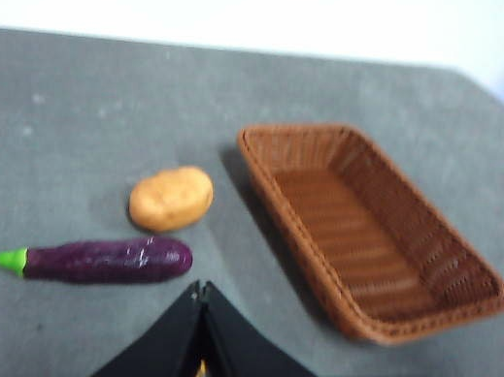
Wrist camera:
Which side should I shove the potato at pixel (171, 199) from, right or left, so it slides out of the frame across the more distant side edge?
left
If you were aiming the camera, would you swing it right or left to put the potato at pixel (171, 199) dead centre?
left
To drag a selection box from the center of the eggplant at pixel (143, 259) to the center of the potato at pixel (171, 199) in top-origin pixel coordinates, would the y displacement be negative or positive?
negative
